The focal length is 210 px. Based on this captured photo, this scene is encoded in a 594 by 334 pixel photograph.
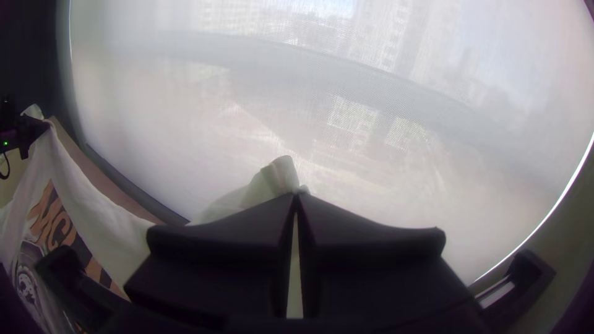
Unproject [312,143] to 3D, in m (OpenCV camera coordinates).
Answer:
(0.026, 0.004, 0.374)

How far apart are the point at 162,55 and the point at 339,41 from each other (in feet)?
1.257

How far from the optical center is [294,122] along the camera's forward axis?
0.367 meters

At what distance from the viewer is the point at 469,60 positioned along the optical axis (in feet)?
0.786

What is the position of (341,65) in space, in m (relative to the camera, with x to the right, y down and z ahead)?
(0.069, -0.119, 0.310)

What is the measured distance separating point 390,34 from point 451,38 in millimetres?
104

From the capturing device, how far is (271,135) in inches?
15.16

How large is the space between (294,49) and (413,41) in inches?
7.44

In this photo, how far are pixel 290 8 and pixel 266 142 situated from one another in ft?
0.787

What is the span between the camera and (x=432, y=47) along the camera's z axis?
0.839 feet

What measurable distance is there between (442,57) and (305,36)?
22.1 centimetres

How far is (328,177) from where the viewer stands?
0.388m

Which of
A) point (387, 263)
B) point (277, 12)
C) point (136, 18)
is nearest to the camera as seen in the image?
point (387, 263)

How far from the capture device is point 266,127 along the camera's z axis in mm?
382

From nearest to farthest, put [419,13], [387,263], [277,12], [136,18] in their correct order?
[387,263], [419,13], [277,12], [136,18]

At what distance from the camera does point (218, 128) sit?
0.409m

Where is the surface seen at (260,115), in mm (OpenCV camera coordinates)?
(-67, -47, 377)

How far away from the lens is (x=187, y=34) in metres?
0.350

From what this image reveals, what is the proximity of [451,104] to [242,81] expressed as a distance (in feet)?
1.197

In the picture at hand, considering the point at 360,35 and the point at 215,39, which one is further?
the point at 215,39

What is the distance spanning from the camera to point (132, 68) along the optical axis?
1.374 ft

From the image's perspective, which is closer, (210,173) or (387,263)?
(387,263)

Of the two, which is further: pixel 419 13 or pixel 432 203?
pixel 432 203
